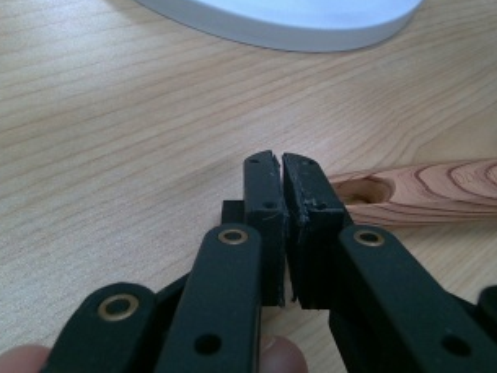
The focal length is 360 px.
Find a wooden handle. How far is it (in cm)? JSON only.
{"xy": [426, 194], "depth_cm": 10.7}
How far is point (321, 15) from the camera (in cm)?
15.4
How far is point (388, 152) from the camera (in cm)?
13.9
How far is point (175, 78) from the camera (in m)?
0.130
